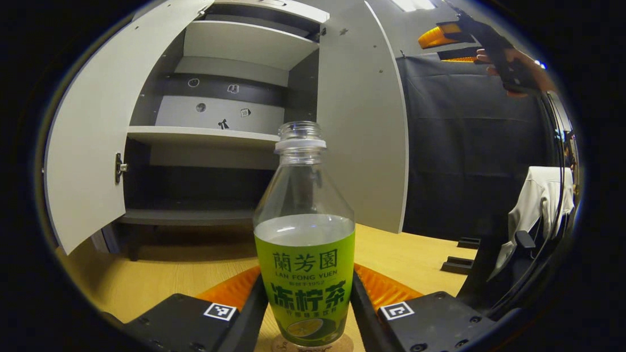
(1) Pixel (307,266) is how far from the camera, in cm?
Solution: It's roughly 8.3 cm from the lens.
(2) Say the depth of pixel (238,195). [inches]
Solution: Approximately 23.6 in.
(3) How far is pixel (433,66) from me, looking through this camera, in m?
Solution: Depth: 0.894 m.
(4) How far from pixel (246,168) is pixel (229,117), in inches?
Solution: Approximately 9.1 in.
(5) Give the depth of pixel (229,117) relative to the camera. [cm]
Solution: Close to 59.8 cm.
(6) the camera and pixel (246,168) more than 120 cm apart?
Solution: No
